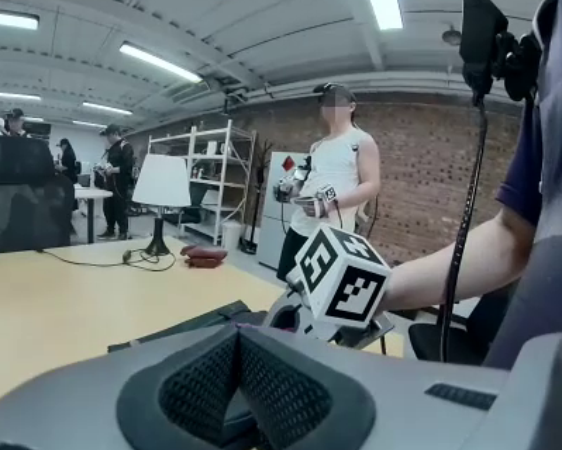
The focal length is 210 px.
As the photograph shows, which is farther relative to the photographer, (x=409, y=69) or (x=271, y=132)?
(x=271, y=132)

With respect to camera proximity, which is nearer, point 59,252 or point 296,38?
point 59,252

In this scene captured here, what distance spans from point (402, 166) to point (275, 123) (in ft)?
6.531

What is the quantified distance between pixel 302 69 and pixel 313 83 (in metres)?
0.479

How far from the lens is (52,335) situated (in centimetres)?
21.4

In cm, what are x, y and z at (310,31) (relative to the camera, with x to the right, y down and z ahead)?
(44.0, -220.1, 198.0)

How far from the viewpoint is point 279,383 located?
0.076 meters

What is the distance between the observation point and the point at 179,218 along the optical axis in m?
3.063

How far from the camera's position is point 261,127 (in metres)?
3.418

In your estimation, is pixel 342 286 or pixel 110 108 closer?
pixel 342 286

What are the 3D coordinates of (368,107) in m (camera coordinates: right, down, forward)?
(1.203, -1.536, 2.615)

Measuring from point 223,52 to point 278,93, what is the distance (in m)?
1.007

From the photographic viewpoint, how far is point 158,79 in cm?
309.1

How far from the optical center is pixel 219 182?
319.4 centimetres

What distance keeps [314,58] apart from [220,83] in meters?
1.695

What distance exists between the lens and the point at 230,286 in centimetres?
61.1

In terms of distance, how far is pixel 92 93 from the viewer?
10.060 feet
